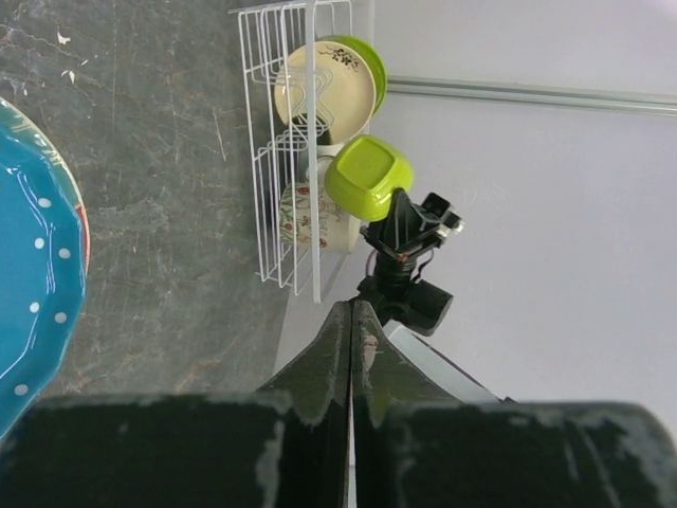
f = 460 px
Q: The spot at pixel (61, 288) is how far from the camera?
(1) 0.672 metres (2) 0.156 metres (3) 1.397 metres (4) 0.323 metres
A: 4
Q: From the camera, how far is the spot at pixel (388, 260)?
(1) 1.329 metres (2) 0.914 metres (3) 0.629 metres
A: 3
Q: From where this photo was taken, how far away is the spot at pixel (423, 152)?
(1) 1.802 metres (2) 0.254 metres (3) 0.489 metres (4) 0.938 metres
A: 4
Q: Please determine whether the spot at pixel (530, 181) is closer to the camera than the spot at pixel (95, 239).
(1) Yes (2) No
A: 2
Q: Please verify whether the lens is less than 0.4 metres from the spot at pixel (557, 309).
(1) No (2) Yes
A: 1
